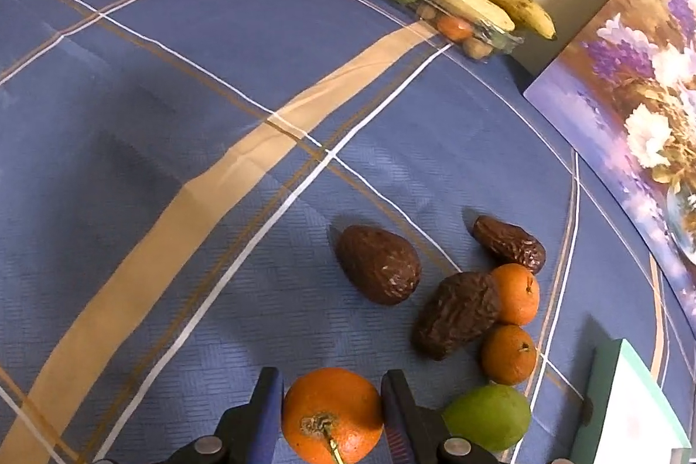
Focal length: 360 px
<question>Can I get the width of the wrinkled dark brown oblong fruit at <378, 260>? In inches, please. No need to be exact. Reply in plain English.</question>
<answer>The width of the wrinkled dark brown oblong fruit at <378, 260> is 2in.</answer>
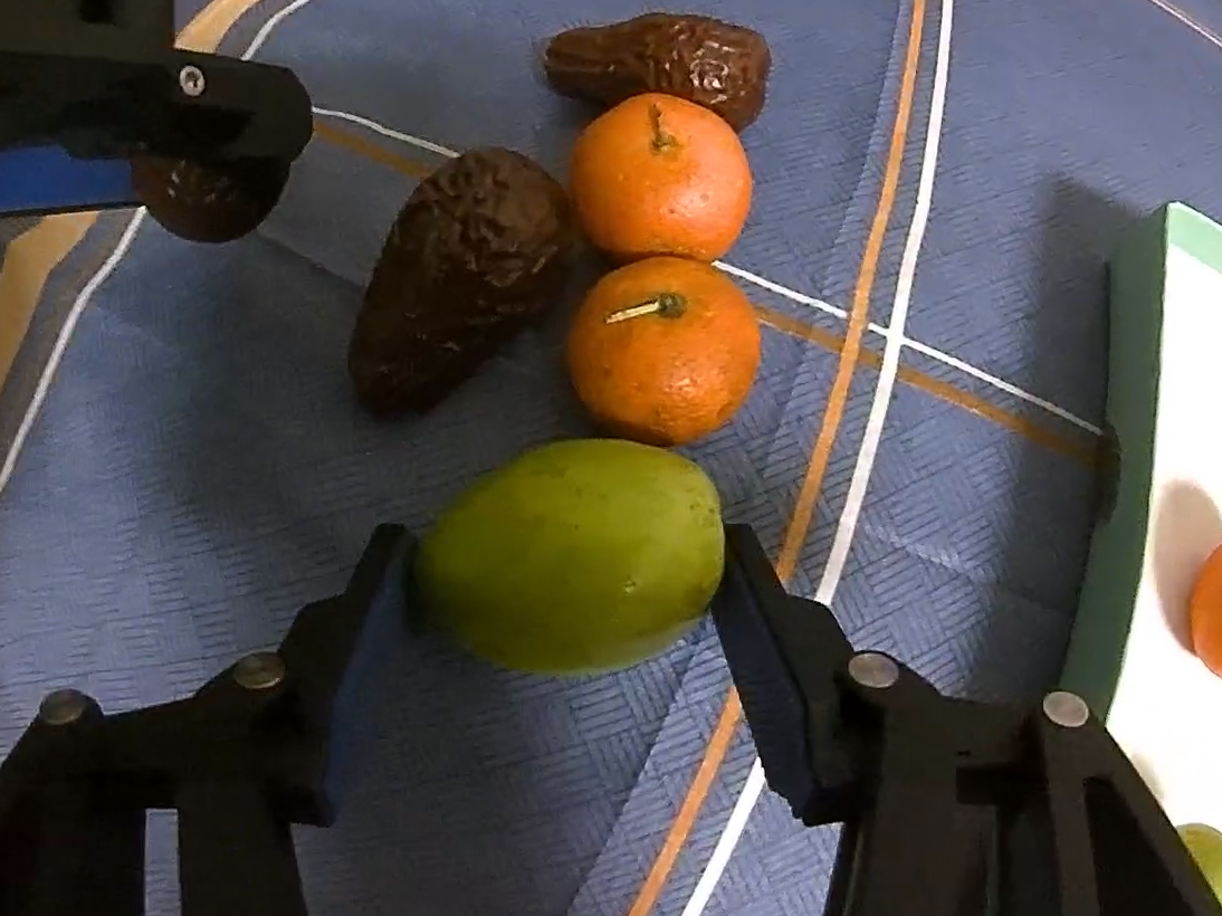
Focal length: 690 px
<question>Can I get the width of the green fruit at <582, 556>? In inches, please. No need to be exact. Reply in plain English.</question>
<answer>The width of the green fruit at <582, 556> is 2in.</answer>
